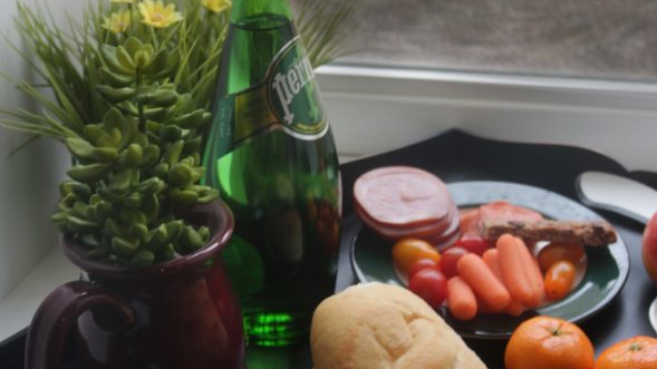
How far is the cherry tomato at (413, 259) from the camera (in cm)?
93.4
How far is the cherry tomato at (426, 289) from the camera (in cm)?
87.5
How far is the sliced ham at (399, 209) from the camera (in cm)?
98.0
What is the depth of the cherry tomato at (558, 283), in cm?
90.2
